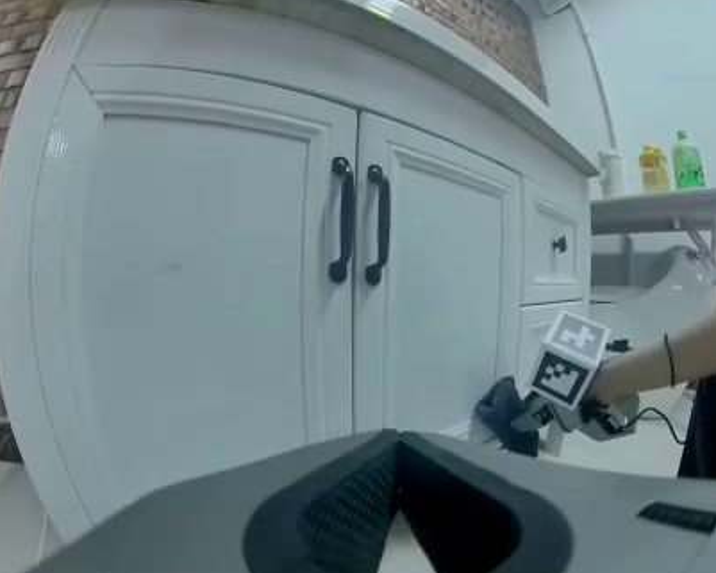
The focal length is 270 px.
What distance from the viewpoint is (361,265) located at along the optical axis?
0.27 meters

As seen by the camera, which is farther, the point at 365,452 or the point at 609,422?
the point at 609,422

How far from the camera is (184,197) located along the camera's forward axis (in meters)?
0.20

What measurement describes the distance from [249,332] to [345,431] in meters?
0.15

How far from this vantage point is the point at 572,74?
112.7 cm

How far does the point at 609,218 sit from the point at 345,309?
1071 mm

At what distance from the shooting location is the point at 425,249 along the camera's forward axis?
0.31m

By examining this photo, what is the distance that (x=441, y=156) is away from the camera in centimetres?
31.3

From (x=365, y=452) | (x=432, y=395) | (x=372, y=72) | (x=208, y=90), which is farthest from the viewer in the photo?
(x=432, y=395)

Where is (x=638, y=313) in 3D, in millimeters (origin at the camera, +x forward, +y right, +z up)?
(612, 924, -83)

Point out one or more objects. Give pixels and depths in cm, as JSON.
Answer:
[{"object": "cloth", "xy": [504, 413], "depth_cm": 33.9}, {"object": "doors", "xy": [220, 254], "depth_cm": 22.0}]

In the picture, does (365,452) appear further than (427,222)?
No

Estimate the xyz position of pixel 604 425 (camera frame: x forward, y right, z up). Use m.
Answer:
(0.209, 0.277, -0.161)

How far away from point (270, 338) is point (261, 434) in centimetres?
9.5

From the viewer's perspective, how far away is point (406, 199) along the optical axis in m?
0.29

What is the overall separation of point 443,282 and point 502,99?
12.16 inches

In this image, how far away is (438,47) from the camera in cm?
25.7

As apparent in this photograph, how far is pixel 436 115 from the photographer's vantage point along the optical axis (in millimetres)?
305
